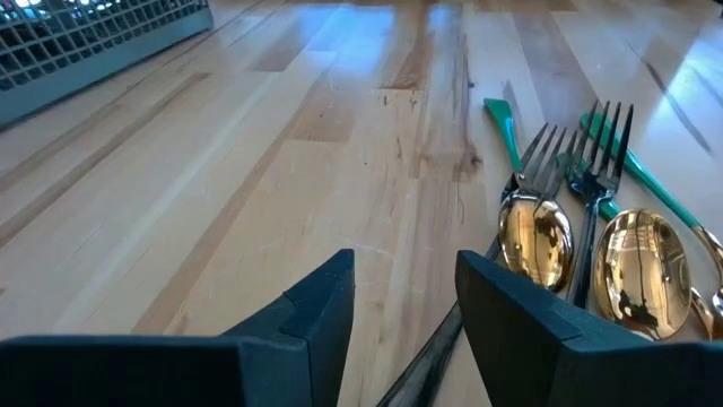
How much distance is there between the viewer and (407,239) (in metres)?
0.182

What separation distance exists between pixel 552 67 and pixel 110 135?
36.5 centimetres

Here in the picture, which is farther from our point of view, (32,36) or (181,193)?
(32,36)

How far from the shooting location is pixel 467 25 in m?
0.406

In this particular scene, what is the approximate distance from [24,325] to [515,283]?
0.197 meters

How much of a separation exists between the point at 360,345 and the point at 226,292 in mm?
66

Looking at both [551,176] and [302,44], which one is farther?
[302,44]

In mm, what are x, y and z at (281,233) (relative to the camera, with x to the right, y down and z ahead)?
(-43, 14, 189)

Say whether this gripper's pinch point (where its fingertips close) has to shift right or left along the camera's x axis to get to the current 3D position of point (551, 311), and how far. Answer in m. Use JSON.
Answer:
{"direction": "right", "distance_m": 0.025}

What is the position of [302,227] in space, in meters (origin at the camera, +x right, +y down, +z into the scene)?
(-0.033, 0.011, 0.191)

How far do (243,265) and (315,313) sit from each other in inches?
4.70

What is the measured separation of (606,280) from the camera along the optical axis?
5.51 inches

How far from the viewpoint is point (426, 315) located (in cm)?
15.1

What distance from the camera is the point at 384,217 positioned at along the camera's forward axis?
0.194 meters

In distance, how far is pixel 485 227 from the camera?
0.185m

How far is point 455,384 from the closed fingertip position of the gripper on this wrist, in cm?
5.4

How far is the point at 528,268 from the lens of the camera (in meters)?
0.156

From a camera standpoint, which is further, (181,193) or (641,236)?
(181,193)

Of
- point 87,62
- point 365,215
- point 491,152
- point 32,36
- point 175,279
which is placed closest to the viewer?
point 175,279

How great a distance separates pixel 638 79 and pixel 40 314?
0.415 metres

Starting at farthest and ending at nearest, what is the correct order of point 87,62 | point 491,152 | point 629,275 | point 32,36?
point 87,62, point 32,36, point 491,152, point 629,275

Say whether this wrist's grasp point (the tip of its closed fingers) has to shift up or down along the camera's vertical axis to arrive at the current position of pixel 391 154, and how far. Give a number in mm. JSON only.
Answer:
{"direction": "up", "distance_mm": 53}

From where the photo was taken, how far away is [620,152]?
214 mm

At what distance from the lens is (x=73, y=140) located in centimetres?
26.6

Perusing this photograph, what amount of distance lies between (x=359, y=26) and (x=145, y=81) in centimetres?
23.5

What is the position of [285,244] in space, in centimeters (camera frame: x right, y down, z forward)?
(-4.0, 1.9, 18.4)

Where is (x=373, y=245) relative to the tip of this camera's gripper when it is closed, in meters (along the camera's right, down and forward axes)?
(-0.006, 0.000, 0.071)
